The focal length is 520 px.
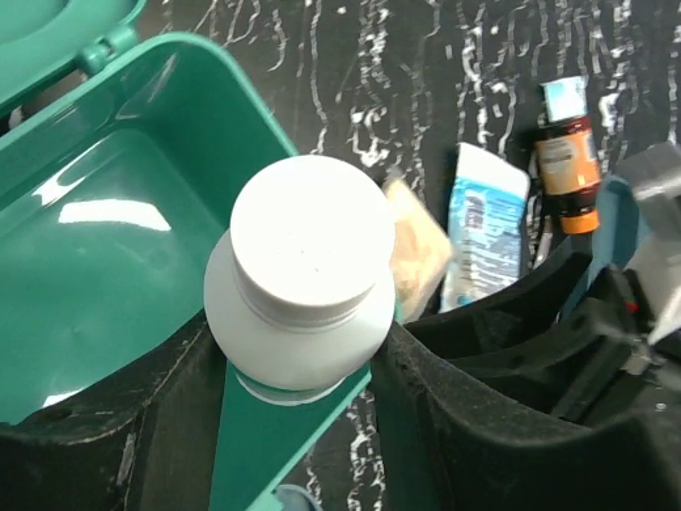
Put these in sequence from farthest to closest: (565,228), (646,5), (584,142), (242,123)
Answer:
(646,5) → (565,228) → (584,142) → (242,123)

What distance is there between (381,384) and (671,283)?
153 mm

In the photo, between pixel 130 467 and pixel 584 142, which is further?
pixel 584 142

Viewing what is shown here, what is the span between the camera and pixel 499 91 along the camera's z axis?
0.445 metres

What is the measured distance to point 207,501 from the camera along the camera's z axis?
0.378ft

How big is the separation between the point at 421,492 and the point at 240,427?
0.178m

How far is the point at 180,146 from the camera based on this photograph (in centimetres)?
27.2

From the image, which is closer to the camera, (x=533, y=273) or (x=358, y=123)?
(x=533, y=273)

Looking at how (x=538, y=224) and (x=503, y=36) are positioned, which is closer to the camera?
(x=503, y=36)

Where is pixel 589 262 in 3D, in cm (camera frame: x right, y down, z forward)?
(12.4, 0.4, 26.4)

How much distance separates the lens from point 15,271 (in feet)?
0.816

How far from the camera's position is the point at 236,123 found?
21.3 cm

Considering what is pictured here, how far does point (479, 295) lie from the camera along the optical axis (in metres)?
0.405

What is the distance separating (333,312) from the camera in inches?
3.79

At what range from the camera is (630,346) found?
8.05 inches

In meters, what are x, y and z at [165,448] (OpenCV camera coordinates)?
(-0.028, 0.031, 0.081)

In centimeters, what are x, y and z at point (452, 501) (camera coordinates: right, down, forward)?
(1.5, 3.2, 6.8)

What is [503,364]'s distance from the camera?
0.233m

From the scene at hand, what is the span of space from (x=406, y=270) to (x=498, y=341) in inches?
3.87

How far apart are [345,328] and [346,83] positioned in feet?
0.930

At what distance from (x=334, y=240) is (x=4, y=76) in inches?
5.99

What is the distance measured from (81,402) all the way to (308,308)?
0.131 ft

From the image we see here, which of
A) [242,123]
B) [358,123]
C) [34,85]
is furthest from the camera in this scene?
[358,123]
